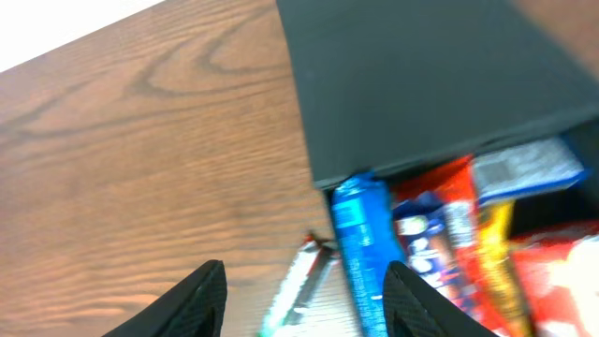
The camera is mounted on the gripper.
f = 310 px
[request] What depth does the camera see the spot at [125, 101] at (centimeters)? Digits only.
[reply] 36.6
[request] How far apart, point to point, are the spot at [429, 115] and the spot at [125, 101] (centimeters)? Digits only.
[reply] 34.1
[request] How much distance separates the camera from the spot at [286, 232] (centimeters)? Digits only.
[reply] 30.3
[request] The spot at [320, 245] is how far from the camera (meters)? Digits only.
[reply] 0.285
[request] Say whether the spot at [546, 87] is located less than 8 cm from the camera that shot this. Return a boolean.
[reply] false
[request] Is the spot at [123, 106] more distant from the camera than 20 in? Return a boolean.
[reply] false
